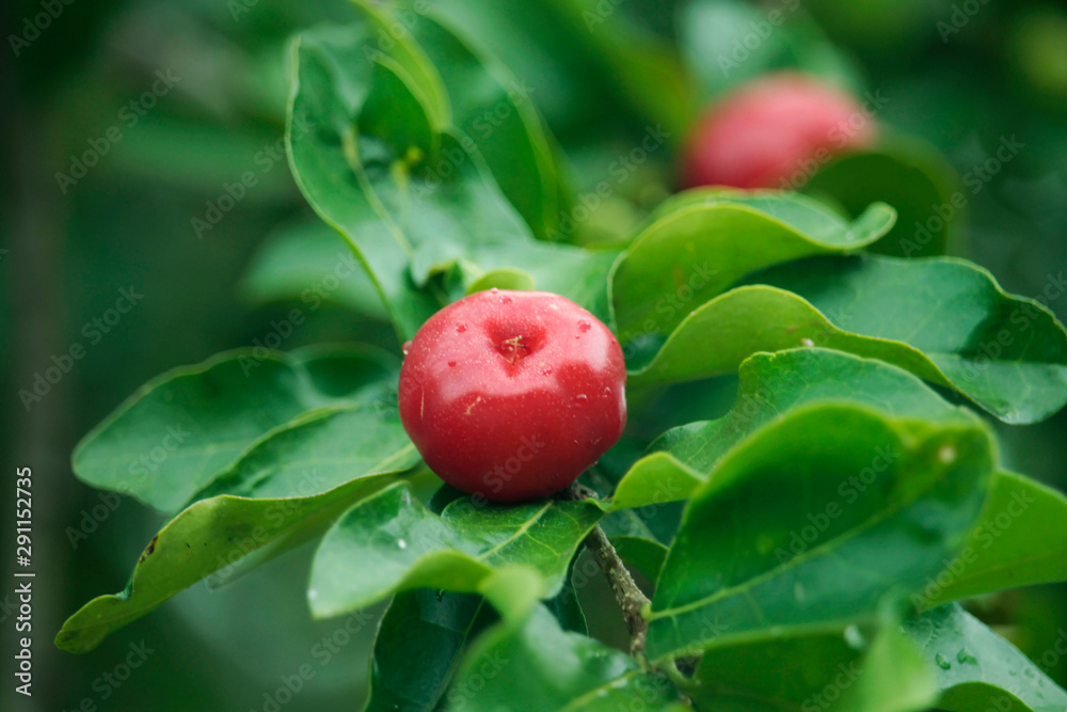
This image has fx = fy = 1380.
i need the depth for the green leaf at (x=212, y=552)
Answer in inches. -> 5.2
Can you tell if the red acerola cherry at (x=512, y=394) is more than 7 inches away from the camera? -> No
What is the distance between the camera and the glossy green leaf at (x=260, y=523) (inches)? -> 5.2
Find the distance between the green leaf at (x=212, y=552) and the glossy green leaf at (x=260, y=523). Answer in inches. -> 0.2
Give me the range from the camera to the plant stem at (x=618, y=578). Answer in inches. -> 5.1
In this picture, how far from the camera is the surface at (x=906, y=495) (inches)? -> 4.4
Determine whether the surface at (x=252, y=412) is located at a distance greater than 3 inches from the camera. -> Yes
